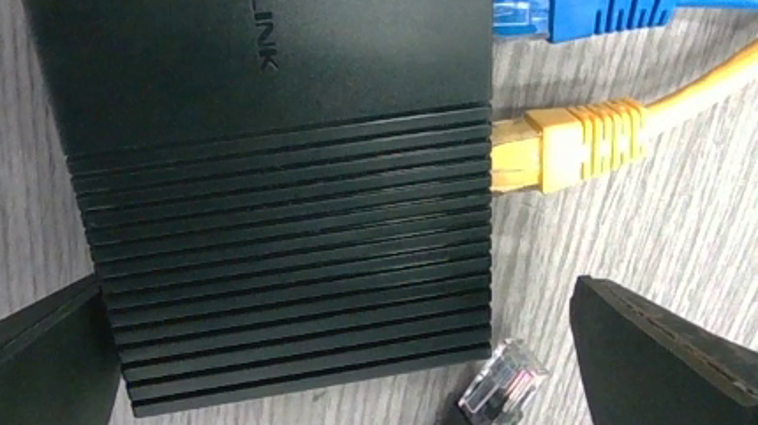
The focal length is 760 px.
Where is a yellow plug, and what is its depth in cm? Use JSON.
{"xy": [557, 147], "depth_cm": 13.7}
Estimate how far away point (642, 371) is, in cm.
11.2
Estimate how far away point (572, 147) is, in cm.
13.8
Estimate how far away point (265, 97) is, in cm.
11.2
